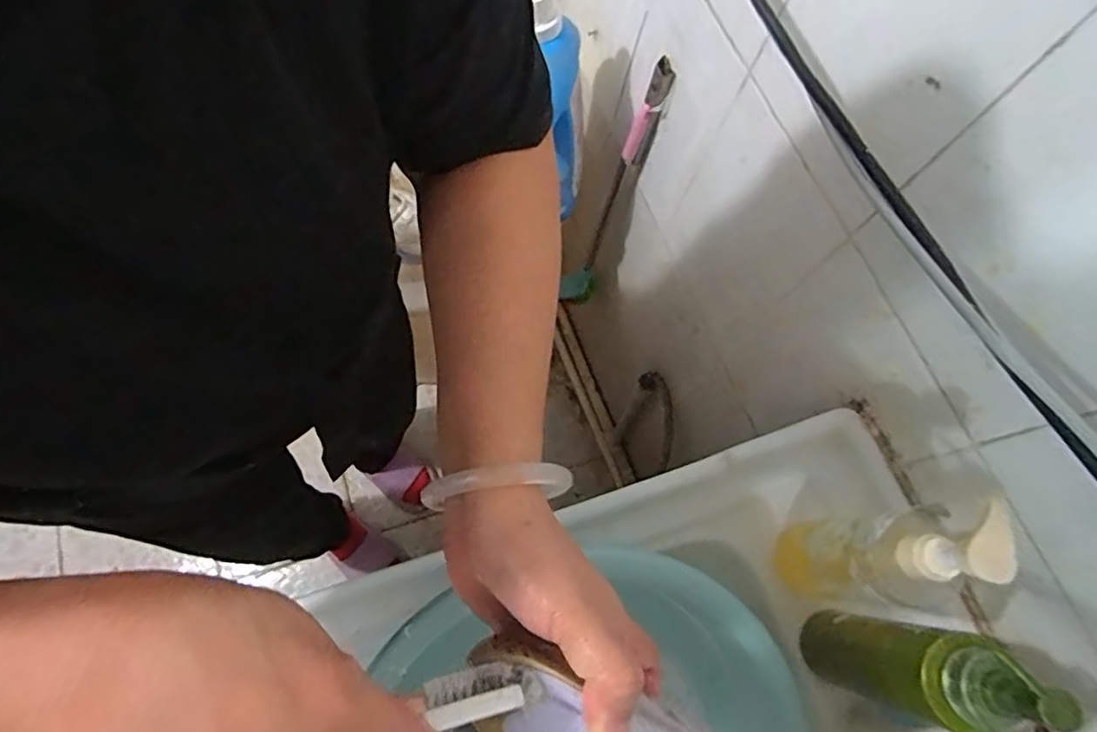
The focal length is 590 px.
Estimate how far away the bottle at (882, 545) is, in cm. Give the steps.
Edge pixels: (772, 569), (1015, 537)
Real span ≈ 18.6 cm
Span in pixels = √((1015 - 772)² + (569 - 537)²) = 245 px
Depth = focal length · real span / span in pixels = 590 · 18.6 / 245 = 44.8 cm
